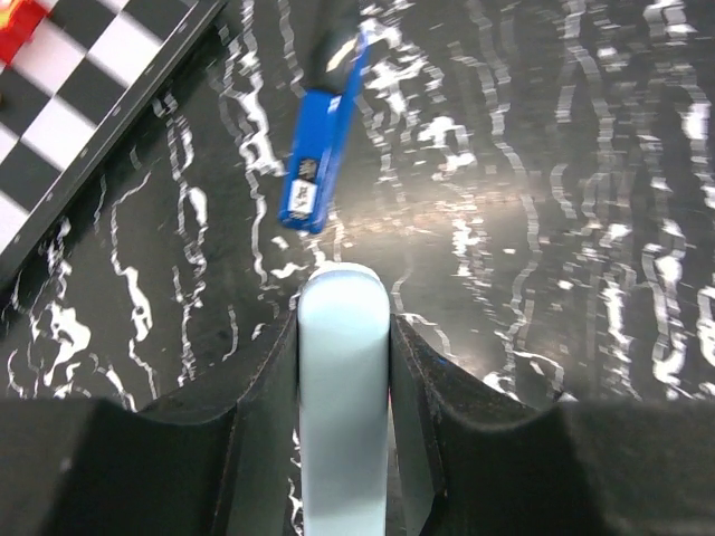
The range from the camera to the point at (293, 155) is 0.273 m.
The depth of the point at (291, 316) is 0.138 m.
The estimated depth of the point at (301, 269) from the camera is 0.316 m.
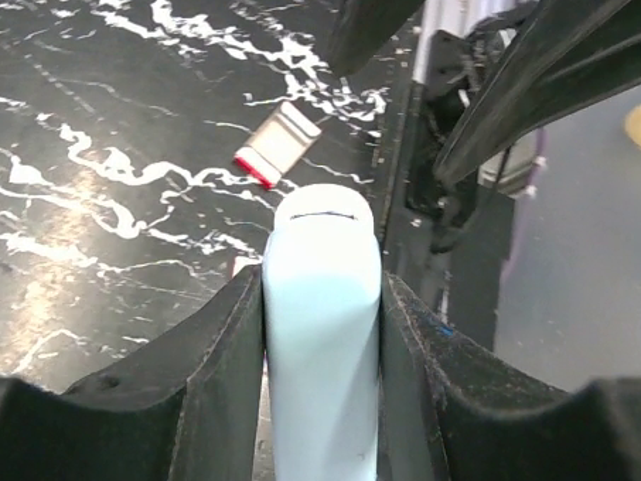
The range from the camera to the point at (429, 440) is 0.077 m.
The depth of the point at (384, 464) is 0.426 m.
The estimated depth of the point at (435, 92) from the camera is 0.509 m.
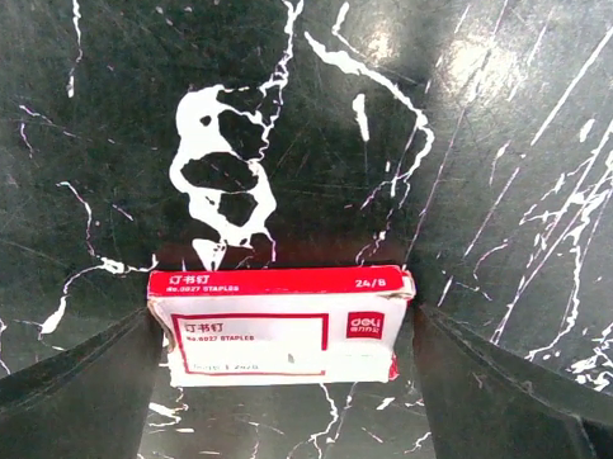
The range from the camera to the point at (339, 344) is 0.143 m.
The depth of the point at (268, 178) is 0.120 m.
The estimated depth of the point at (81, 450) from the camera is 0.090 m.
